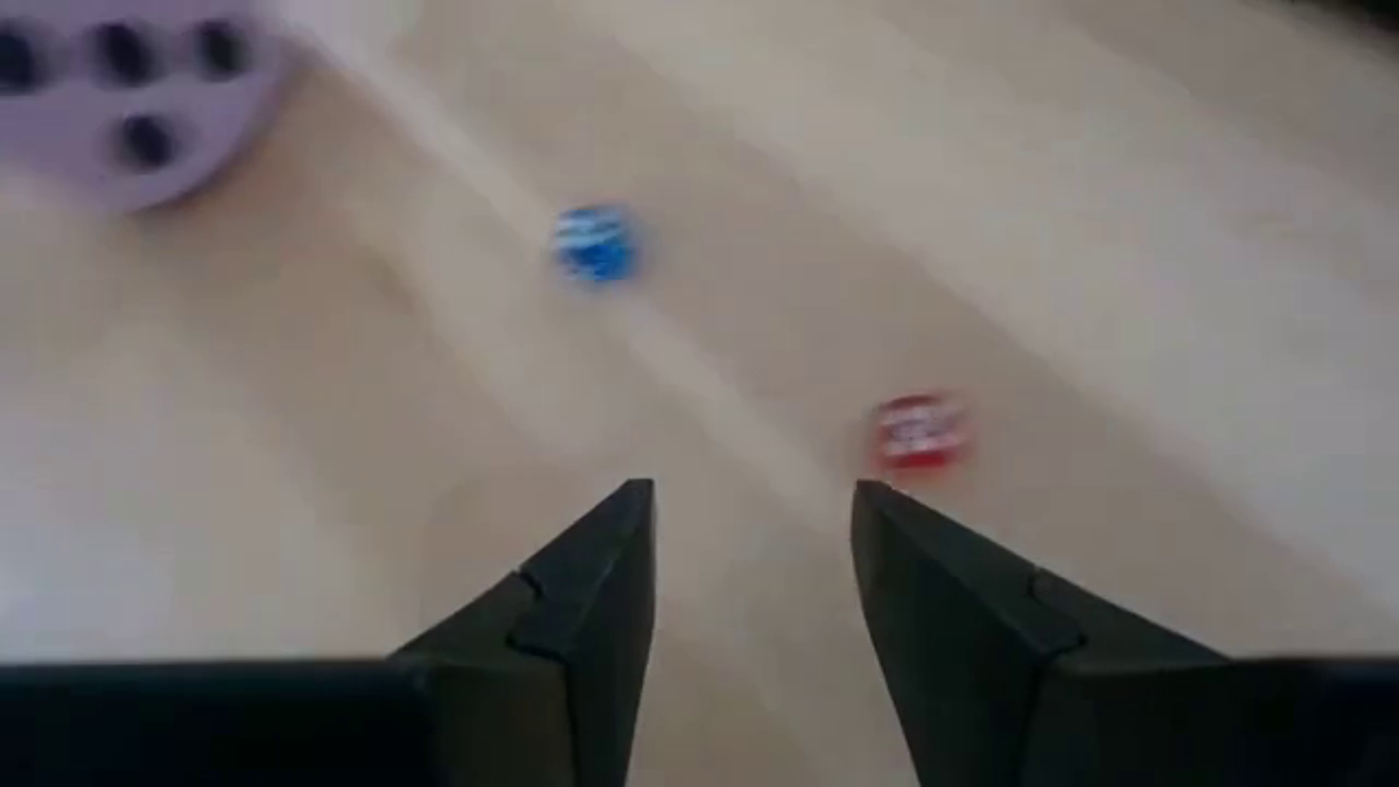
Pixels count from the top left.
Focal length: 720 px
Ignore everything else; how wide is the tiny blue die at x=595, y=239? 0.020 metres.
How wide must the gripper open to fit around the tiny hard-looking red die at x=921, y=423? 0.020 metres.
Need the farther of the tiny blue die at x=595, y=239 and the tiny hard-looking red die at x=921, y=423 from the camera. The tiny blue die.
